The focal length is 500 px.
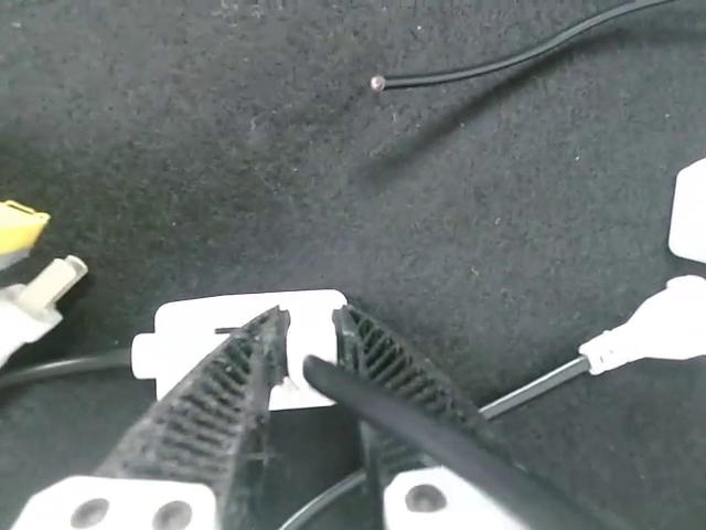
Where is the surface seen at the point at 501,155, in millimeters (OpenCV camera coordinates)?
(47, -31, 152)

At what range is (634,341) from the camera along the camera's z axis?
146 millimetres

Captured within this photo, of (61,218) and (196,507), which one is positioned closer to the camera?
(196,507)

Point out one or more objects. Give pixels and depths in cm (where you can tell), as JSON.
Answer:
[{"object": "black cable", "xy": [441, 435]}, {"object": "white outlet socket block", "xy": [186, 331], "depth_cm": 13.5}]

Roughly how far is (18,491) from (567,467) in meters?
0.155

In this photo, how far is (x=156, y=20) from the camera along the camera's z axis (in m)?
0.146

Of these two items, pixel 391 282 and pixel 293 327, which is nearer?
pixel 293 327

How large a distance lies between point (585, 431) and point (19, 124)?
0.186 metres

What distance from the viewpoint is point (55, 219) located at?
140 mm

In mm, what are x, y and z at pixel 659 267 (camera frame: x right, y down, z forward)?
(96, 3, 154)

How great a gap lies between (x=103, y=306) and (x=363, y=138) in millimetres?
88

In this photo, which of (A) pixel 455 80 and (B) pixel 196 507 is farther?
(A) pixel 455 80

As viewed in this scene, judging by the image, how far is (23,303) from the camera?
0.128 m

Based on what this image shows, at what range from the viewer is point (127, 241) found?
0.464 feet

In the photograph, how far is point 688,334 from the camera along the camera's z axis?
0.145 metres

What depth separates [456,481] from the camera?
0.077 m

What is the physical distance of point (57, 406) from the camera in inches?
5.42

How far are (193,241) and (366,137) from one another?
0.059 meters
